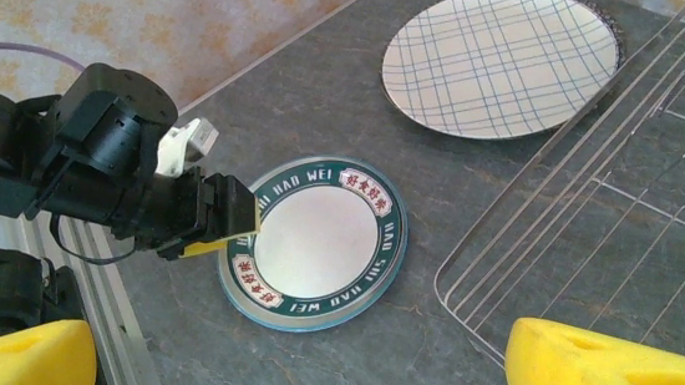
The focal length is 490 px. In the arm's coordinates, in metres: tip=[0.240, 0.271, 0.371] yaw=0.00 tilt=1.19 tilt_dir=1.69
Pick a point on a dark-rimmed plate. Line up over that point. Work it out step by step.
Dark-rimmed plate: pixel (315, 242)
Going straight down, the gripper lands: below the picture
Offset right in the picture ≈ -0.083 m
Offset up in the picture ≈ 0.236 m
Picture right, in the arm's axes = (cos(yaw), sin(yaw)) = (cos(0.00), sin(0.00)) = (1.000, 0.000)
Picture up, in the arm's axes = (-sin(yaw), cos(yaw)) = (0.000, 1.000)
Move = offset right × picture right + offset up × picture up = -0.083 × (1.000, 0.000) + 0.236 × (0.000, 1.000) = (-0.083, 0.236) m
Target = tip + move = (0.240, 0.271) + (-0.083, 0.236) = (0.157, 0.507) m
Distance to move = √((-0.083)² + 0.236²) = 0.250 m
Lined up before moving (within 0.02 m)? 0.250 ≥ 0.02, so no
